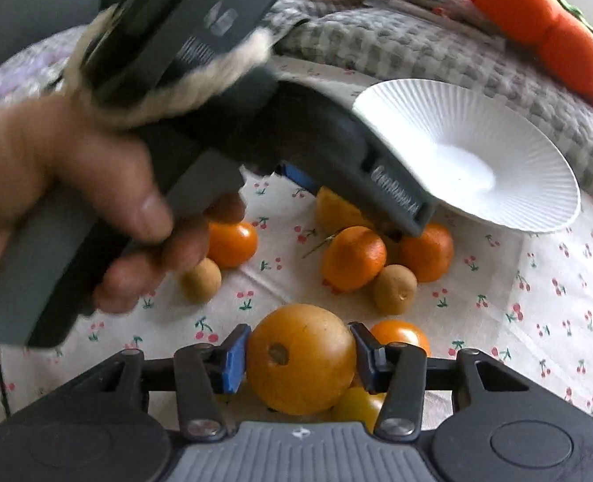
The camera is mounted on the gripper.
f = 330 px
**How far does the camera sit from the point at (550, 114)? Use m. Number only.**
0.275

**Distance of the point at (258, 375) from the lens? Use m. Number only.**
0.111

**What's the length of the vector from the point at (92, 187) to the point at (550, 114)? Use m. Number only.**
0.424

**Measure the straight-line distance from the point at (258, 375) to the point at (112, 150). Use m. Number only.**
0.089

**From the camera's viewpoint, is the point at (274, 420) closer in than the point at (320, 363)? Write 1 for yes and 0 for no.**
0

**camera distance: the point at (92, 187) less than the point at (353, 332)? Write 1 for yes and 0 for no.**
1

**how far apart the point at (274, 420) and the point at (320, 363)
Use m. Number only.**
0.068

